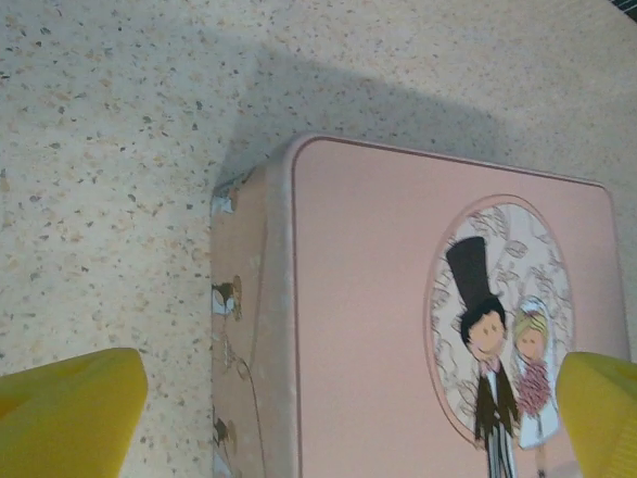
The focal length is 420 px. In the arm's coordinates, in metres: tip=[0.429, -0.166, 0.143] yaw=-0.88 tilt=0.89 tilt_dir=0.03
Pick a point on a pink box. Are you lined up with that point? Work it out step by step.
Pink box: pixel (405, 296)
Going straight down, the gripper lands at: (183, 331)
Gap right in the image ≈ 0.059 m
Gap up in the image ≈ 0.016 m
Image right, in the arm's axes = (cos(yaw), sin(yaw)) = (cos(-0.88), sin(-0.88)) = (0.637, -0.771)
Image up, in the arm's axes = (-sin(yaw), cos(yaw)) = (0.771, 0.637)
Move = gap right · image right + gap up · image up = 0.059 · (0.637, -0.771) + 0.016 · (0.771, 0.637) = (0.050, -0.035) m
Target = tip + move = (0.429, -0.166) + (0.050, -0.035) = (0.479, -0.201) m
Distance to move = √(0.050² + (-0.035)²) = 0.061 m
Lined up (within 0.02 m)? 0.061 ≥ 0.02, so no
